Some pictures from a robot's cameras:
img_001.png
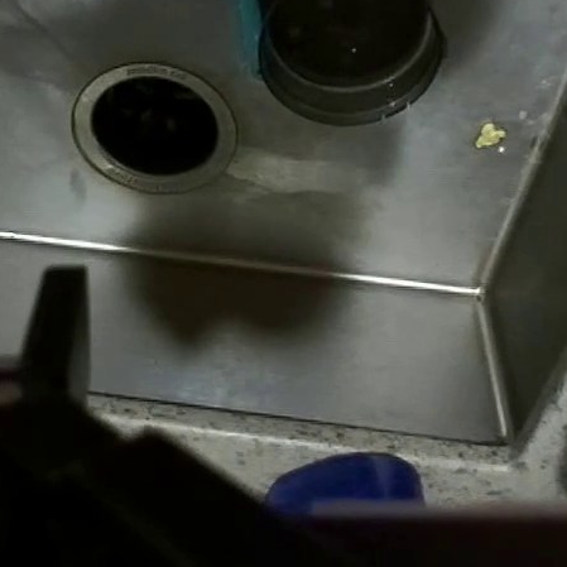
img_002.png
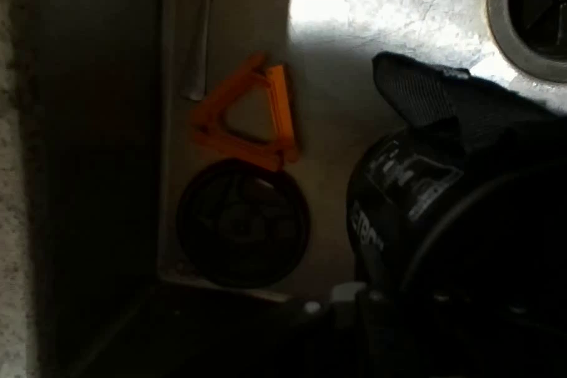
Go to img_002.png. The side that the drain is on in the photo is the right.
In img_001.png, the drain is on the left.
